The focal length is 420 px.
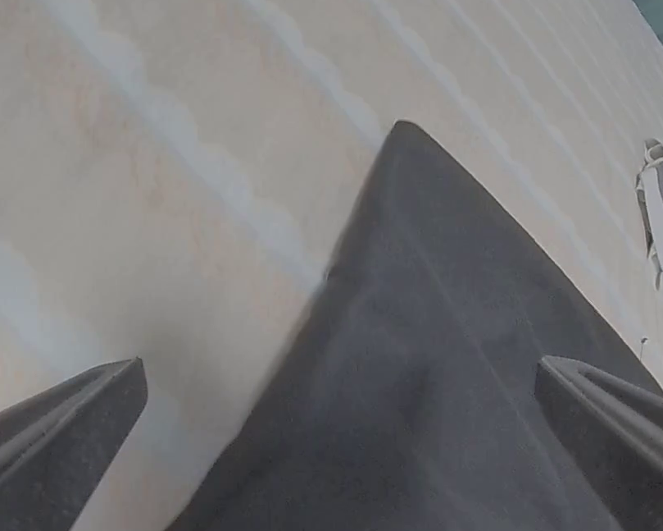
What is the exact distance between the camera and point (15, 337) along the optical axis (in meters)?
0.10

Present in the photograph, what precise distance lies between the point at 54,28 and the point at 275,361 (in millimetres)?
140

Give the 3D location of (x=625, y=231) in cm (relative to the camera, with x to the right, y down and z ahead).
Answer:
(28.1, -2.0, 35.9)

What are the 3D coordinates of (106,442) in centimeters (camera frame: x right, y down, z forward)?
(-4.7, 3.9, 8.4)

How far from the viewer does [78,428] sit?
0.07m

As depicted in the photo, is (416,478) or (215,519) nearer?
(215,519)

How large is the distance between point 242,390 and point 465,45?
0.25 m

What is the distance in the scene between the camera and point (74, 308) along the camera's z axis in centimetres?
11.5

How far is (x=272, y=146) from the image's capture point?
0.16m

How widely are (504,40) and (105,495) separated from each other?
36.7cm

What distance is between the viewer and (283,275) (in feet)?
0.51

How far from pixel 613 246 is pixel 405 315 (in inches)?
10.86

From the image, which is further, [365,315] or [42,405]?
[365,315]

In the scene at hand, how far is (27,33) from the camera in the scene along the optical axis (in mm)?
111

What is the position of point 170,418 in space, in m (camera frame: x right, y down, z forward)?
(-0.048, 0.048, 0.127)

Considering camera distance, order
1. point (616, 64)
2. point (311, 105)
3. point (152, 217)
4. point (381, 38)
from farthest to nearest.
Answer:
point (616, 64) → point (381, 38) → point (311, 105) → point (152, 217)

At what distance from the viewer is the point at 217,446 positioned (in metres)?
0.13

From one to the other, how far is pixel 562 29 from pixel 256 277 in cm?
45.5

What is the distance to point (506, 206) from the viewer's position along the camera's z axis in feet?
0.80

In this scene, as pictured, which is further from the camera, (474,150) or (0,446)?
(474,150)

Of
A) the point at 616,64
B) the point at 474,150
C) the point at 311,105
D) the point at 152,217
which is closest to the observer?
the point at 152,217

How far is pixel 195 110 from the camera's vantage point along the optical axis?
5.70 inches

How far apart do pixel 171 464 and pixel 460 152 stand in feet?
0.66
